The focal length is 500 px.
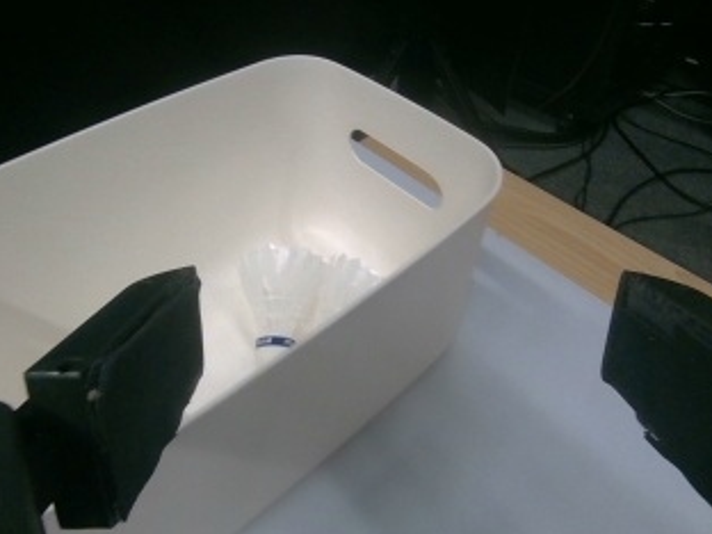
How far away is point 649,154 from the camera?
1.525 meters

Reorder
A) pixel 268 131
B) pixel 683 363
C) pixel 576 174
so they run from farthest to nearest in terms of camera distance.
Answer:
1. pixel 576 174
2. pixel 268 131
3. pixel 683 363

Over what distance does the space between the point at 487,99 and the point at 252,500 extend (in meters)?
1.491

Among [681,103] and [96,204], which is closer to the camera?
[96,204]

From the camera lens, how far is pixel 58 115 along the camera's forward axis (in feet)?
3.445

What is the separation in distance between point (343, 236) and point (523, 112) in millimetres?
1460

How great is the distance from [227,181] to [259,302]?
89 millimetres

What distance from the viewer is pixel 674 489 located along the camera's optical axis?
0.918 ft

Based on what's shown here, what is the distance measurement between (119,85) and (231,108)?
3.107 feet

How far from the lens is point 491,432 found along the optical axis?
0.304 meters

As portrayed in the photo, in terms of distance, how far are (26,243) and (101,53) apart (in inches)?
37.29

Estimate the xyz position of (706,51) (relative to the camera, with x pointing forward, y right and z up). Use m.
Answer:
(1.596, 1.128, 0.694)

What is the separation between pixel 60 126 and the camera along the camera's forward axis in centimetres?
106.7

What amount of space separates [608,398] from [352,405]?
17.4 centimetres

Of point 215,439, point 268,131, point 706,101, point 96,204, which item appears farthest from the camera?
point 706,101

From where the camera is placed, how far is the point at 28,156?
0.248 meters

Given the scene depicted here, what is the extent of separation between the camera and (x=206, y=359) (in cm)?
33.8

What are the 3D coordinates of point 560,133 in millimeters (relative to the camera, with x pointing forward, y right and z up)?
(1579, 650, 424)

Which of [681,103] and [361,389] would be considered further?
[681,103]

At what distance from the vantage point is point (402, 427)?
0.307 meters

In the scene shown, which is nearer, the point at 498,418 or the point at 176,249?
the point at 498,418

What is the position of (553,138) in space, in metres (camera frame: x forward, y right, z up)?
(1.567, 0.623, 0.407)

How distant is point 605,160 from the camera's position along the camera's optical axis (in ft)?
4.964
